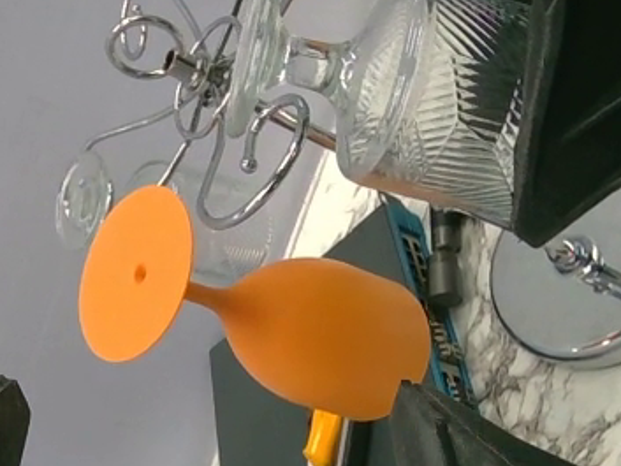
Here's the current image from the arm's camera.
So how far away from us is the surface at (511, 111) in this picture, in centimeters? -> Around 21.3 cm
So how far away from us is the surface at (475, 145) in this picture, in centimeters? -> Around 21.6 cm
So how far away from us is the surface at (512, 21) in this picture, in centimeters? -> Around 21.9 cm
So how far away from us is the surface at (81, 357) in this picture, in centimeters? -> Around 69.9 cm
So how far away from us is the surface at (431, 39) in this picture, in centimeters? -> Around 21.1 cm
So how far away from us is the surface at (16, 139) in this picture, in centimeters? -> Around 63.6 cm
